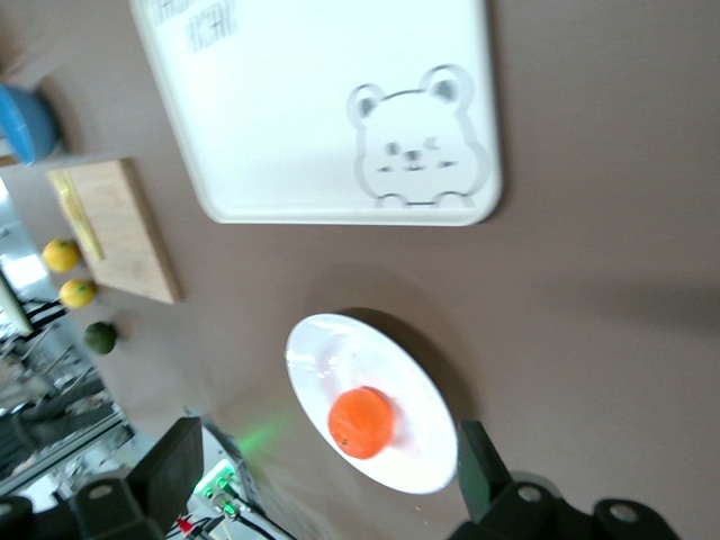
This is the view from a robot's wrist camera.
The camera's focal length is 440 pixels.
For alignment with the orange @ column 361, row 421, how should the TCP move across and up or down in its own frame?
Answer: Right 1.2 cm and down 12.8 cm
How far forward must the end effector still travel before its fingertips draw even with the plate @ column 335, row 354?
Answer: 33.2 cm
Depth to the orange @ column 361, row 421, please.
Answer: 45.2 cm
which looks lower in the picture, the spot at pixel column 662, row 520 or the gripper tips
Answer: The spot at pixel column 662, row 520
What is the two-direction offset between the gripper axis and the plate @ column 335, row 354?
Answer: Left 1.7 cm and down 7.5 cm
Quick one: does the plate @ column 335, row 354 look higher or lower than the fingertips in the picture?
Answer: Higher
